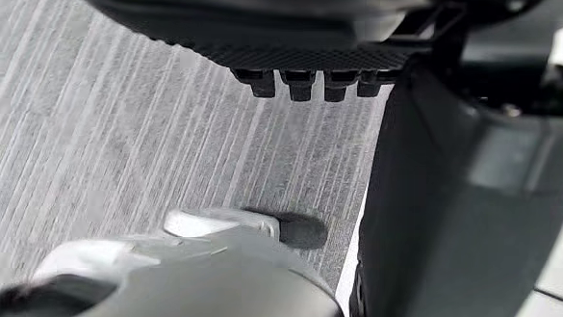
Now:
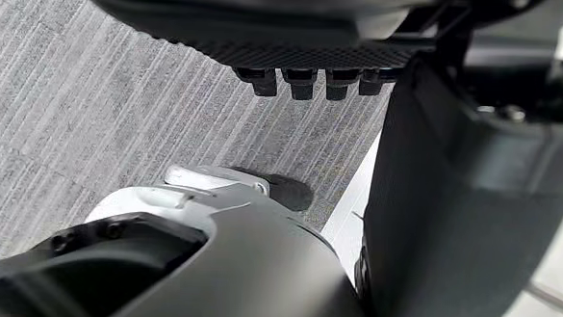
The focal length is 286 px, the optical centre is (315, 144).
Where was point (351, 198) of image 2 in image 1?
hidden
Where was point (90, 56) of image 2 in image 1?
[82, 132]
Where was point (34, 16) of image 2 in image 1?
[21, 107]
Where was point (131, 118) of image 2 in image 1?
[131, 183]
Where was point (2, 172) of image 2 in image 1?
[13, 267]
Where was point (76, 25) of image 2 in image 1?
[63, 105]
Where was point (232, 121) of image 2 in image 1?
[232, 162]
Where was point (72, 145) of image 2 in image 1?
[78, 224]
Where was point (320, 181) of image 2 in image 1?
[334, 202]
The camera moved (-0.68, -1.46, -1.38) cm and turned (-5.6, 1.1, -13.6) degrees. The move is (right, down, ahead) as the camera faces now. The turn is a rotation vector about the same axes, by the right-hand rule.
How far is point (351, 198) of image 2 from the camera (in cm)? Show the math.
Match in image 1: hidden, so can't triangulate
Estimated depth ≈ 59.5 cm
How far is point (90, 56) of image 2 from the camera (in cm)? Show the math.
Match in image 1: (82, 132)
Lens distortion: small
With the camera's turn undone = (82, 132) rotated by (5.6, -1.1, 13.6) degrees = (81, 46)
Disparity in y = 46 - 56 = -10 px
Pixels from centre = 46 - 144 = -98 px
Depth = (focal length × move down - pixels from centre × move ahead) / disparity = (286 × (-1.46) - (-98) × (-1.38)) / (-10) = (-417.56 - 135.24) / (-10) = -552.8 / (-10) = 55.3 cm
